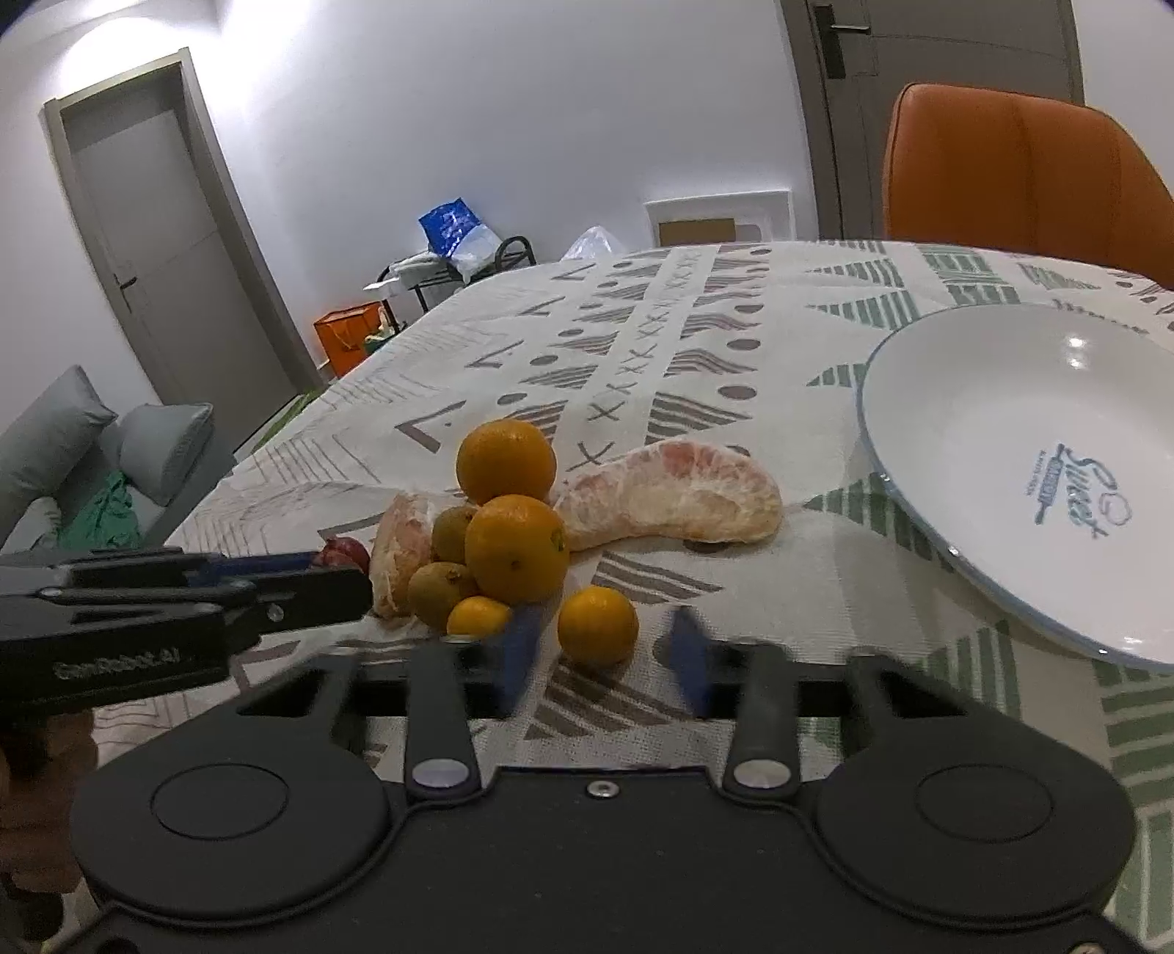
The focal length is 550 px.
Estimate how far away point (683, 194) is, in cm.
152.6
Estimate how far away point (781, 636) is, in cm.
15.6
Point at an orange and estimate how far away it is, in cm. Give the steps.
Location: (515, 541)
Edge pixels: (465, 550), (569, 550)
Span in pixels = 569 - 465 = 104 px
Real span ~ 3.5 cm
Depth = focal length * real span / span in pixels = 550 * 3.5 / 104 = 18.5 cm
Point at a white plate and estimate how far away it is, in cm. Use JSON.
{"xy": [1021, 428], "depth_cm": 18.7}
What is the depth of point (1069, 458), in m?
0.167
